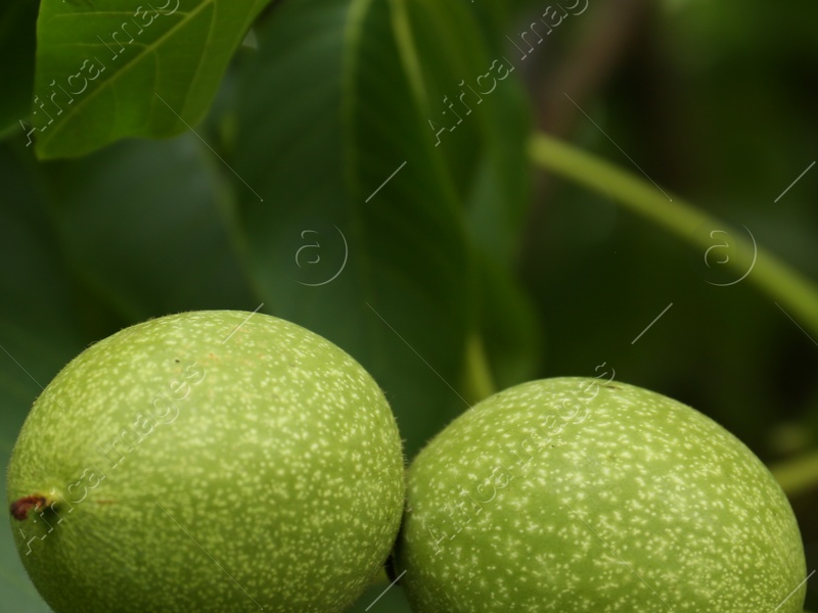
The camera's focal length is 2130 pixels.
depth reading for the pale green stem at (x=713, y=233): 385 mm
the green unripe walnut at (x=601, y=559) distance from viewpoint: 240 mm
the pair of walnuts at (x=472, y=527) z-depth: 245 mm
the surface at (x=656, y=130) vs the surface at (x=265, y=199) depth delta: 185 mm
